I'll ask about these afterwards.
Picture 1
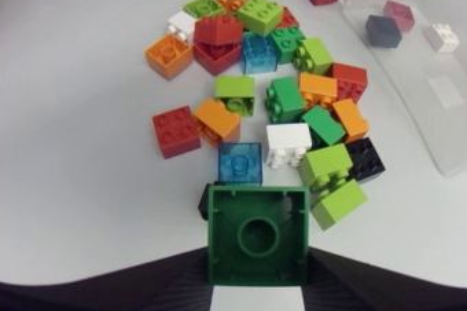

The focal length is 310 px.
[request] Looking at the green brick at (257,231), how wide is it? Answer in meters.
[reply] 0.032m
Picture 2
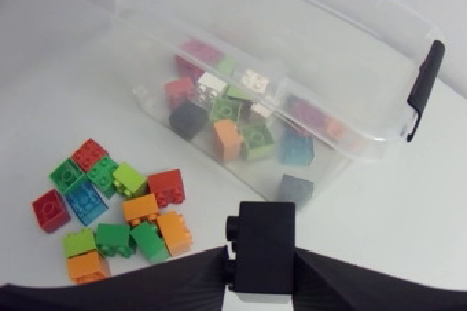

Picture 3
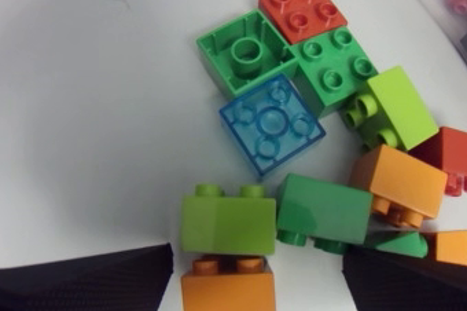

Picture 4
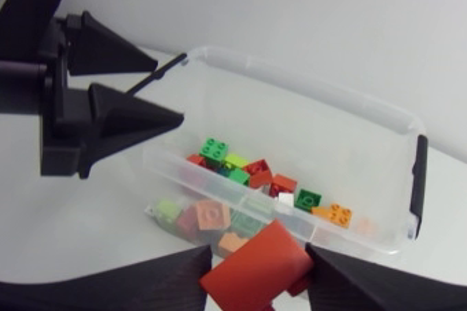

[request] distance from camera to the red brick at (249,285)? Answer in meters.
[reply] 0.094m
